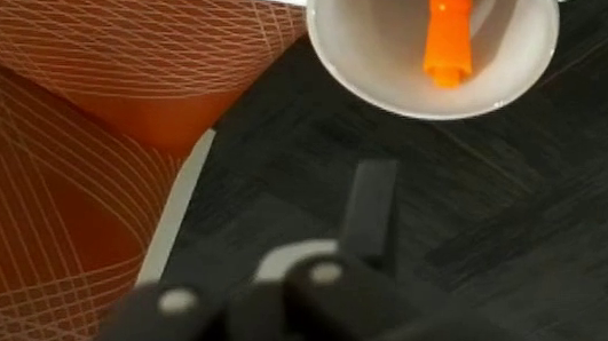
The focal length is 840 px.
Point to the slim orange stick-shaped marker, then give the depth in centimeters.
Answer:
(450, 2), 32.2 centimeters

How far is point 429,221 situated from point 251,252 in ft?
1.371

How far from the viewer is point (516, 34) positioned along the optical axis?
1.043 ft

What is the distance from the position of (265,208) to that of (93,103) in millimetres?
862

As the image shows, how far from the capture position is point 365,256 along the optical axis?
0.128 m

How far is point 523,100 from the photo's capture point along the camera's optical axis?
1.440 metres

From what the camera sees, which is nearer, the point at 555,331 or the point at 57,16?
the point at 57,16

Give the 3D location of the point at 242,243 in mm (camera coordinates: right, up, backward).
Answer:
(-127, -155, -1892)

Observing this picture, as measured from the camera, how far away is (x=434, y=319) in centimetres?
9.9

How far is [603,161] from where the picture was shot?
4.971 ft

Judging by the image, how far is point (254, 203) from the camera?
5.840 ft

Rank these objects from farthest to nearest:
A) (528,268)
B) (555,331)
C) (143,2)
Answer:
1. (555,331)
2. (528,268)
3. (143,2)

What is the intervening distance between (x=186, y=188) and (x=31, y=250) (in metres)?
0.327

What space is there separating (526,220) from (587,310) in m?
0.364

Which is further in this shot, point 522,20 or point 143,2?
point 143,2

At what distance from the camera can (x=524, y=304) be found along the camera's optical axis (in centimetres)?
190.9

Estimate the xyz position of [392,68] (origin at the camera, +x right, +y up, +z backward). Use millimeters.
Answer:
(35, 41, -334)

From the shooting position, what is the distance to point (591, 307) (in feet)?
6.154
